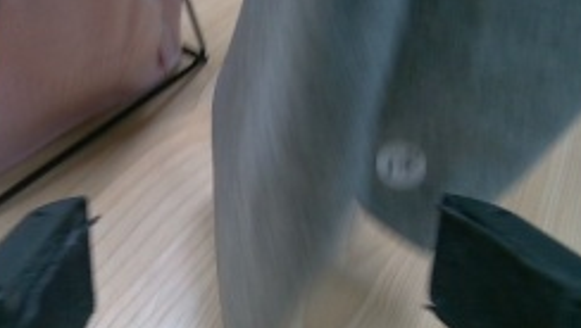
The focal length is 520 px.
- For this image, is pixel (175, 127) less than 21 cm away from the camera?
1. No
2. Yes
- 1.
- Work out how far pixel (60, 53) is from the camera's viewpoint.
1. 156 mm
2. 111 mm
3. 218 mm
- 3.
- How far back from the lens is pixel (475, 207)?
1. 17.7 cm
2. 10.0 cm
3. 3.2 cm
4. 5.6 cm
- 2.
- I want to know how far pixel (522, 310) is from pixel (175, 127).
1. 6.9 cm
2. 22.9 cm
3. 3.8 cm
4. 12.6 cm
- 2.
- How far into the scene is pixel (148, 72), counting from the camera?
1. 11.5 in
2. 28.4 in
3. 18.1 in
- 1.
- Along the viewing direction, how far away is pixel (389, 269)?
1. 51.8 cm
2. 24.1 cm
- 2.
